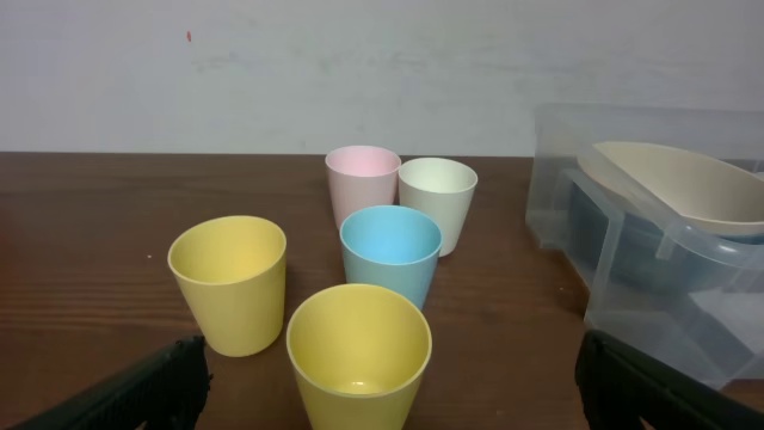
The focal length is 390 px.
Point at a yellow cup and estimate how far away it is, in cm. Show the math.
Position in the image: (227, 260)
Opposite edges: (227, 216), (227, 355)
Size in the image = 355 − 216 = 139 px
True size ≈ 10.0 cm
Depth = focal length × true size ÷ size in the image = 390 × 10.0 ÷ 139 = 28.1 cm
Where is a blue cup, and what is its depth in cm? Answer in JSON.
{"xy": [390, 237], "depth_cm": 32.2}
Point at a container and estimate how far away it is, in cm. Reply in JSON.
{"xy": [670, 272], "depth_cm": 23.1}
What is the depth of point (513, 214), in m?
0.48
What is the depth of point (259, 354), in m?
0.29
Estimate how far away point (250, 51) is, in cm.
51.3
